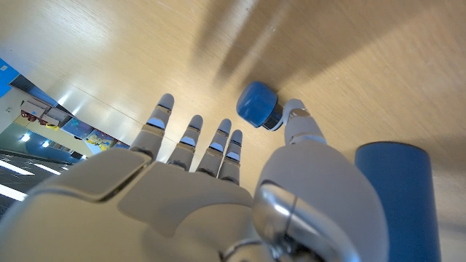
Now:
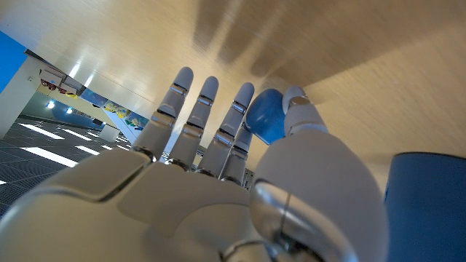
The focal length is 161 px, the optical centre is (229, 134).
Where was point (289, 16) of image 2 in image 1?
[261, 32]
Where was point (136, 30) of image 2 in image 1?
[143, 49]
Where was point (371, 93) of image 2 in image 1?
[324, 90]
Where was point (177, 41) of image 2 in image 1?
[177, 57]
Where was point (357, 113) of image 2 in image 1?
[319, 110]
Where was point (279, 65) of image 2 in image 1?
[258, 71]
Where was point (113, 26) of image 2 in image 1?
[122, 47]
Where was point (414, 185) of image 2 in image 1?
[371, 169]
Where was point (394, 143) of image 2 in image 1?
[352, 136]
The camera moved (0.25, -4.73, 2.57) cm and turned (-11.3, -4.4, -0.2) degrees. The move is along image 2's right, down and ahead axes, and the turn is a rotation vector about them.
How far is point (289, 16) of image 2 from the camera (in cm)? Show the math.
Match in image 1: (261, 32)
Lens distortion: small, but non-square pixels can throw off triangulation
Estimated depth ≈ 10.4 cm
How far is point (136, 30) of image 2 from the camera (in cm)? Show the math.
Match in image 1: (143, 49)
Lens distortion: small, but non-square pixels can throw off triangulation
Estimated depth ≈ 20.0 cm
